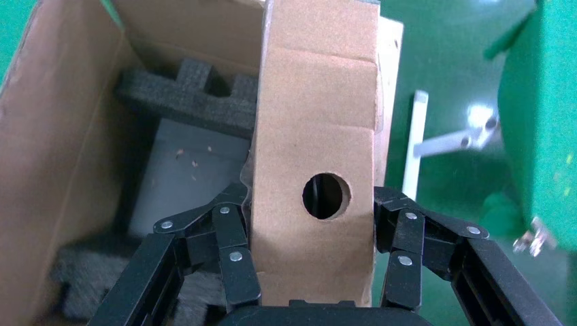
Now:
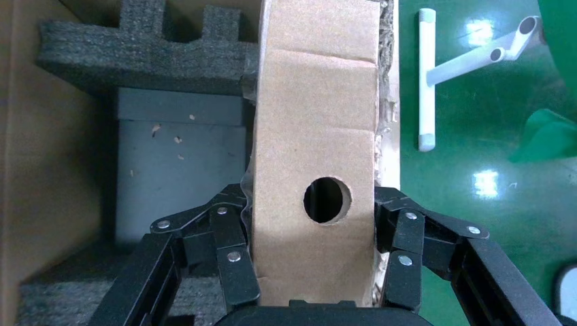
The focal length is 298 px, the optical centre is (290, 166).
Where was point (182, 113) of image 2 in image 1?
[203, 144]
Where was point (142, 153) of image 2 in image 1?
[166, 169]
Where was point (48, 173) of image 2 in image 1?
[98, 171]
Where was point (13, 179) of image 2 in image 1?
[79, 170]
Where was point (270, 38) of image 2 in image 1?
moved
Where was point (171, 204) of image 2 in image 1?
[178, 213]
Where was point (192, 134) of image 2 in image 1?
[206, 162]
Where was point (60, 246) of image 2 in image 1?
[89, 227]
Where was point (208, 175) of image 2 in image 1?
[212, 196]
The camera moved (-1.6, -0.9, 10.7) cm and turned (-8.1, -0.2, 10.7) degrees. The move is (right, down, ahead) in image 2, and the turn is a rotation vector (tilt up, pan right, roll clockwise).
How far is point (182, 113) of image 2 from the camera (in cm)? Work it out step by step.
In image 1: (203, 144)
Lens distortion: small
Corrected for the turn = (203, 144) rotated by (8.1, 0.2, -10.7) degrees = (196, 118)
Disparity in x = 196 - 182 = 14 px
Pixels from centre = 196 - 290 = -94 px
Depth = (focal length * move right - pixels from centre * move ahead) / disparity = (298 * (-1.6) - (-94) * 10.7) / 14 = (-476.8 - (-1005.8)) / 14 = 529 / 14 = 37.8 cm
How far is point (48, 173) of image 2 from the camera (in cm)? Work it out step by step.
In image 1: (98, 171)
Lens distortion: small
Corrected for the turn = (98, 171) rotated by (8.1, 0.2, -10.7) degrees = (100, 165)
Disparity in x = 100 - 48 = 52 px
Pixels from centre = 100 - 290 = -190 px
Depth = (focal length * move right - pixels from centre * move ahead) / disparity = (298 * (-1.6) - (-190) * 10.7) / 52 = (-476.8 - (-2033)) / 52 = 1556.2 / 52 = 29.9 cm
